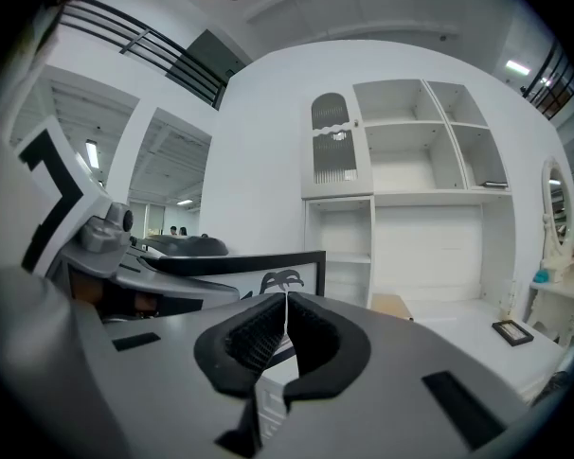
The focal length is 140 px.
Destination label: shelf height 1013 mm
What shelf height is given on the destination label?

1013 mm

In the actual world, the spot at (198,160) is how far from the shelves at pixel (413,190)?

The estimated distance from the shelves at pixel (413,190) to the spot at (198,160) is 3018 mm.

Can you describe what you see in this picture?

Your black gripper fingers are in front of a tall white cabinet with open shelves and a glass-paned door, with an oval mirror to the right and openings in the white wall to the left.

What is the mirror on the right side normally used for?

It is used for looking at one's own reflection.

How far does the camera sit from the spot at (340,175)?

The depth of the spot at (340,175) is 536 mm.

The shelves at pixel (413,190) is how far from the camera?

In this image, the depth of the shelves at pixel (413,190) is roughly 414 mm.

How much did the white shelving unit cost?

Can't tell from the photo.

